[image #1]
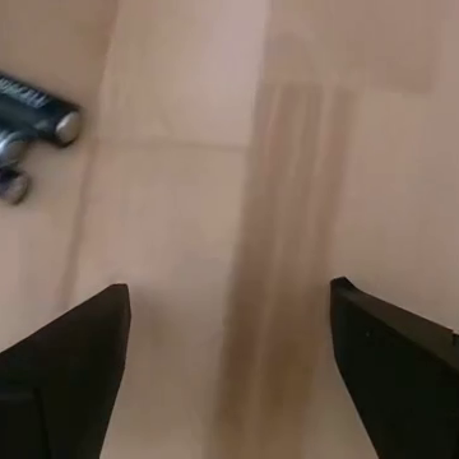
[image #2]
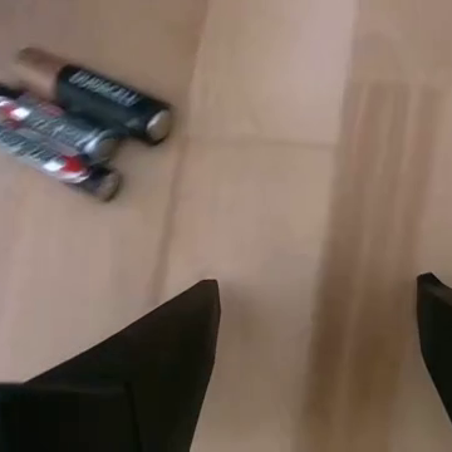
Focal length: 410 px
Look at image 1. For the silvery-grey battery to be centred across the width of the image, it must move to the right.
